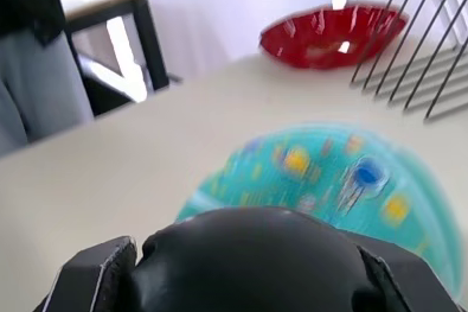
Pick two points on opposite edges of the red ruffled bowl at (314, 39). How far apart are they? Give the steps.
Actual span ≈ 23.0 cm
Endpoints: (262, 47), (404, 26)
Span in pixels = sqrt((404 - 262)^2 + (47 - 26)^2) = 144 px
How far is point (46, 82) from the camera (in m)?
1.01
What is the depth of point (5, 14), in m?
0.91
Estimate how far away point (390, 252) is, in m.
0.08
